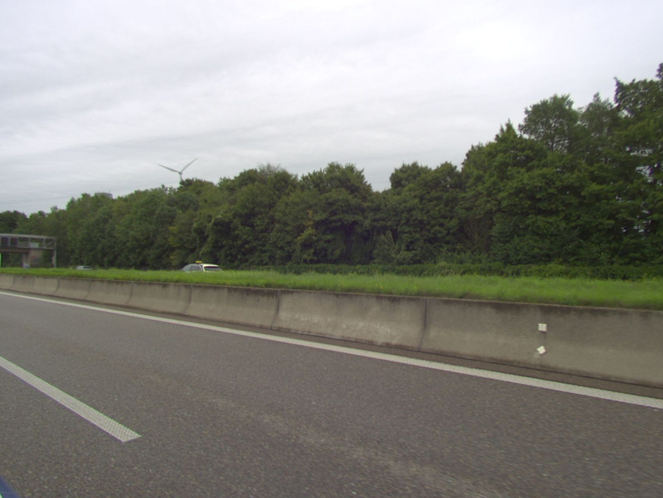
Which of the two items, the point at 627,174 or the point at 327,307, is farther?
the point at 627,174

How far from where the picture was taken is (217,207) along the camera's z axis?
246 ft

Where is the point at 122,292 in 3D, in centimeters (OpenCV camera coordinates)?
(-675, 134, 1434)

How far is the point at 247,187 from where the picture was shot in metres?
74.5

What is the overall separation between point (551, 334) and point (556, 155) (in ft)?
112

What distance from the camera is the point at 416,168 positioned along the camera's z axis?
48788 millimetres

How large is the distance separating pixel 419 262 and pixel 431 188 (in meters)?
8.03

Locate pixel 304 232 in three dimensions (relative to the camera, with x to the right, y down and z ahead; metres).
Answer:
(-3.37, -1.99, 54.10)

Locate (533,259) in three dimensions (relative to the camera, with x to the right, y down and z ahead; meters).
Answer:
(15.80, 0.81, 34.48)

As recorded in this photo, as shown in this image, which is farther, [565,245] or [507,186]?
[507,186]

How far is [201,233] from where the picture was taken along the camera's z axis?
67834mm

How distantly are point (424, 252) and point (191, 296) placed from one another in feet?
109

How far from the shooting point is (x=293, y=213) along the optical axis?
175 ft

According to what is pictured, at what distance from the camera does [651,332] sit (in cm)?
496

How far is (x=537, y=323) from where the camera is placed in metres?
5.76

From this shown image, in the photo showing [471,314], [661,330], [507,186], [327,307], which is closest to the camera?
[661,330]

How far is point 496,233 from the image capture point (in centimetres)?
3649

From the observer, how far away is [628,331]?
5.10 m

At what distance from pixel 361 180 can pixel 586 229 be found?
2945 centimetres

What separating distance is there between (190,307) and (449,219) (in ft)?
114

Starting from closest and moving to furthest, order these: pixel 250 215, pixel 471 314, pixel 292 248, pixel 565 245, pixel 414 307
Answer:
pixel 471 314 < pixel 414 307 < pixel 565 245 < pixel 292 248 < pixel 250 215

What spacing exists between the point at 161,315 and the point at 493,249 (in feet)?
111

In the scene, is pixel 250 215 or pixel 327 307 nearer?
pixel 327 307
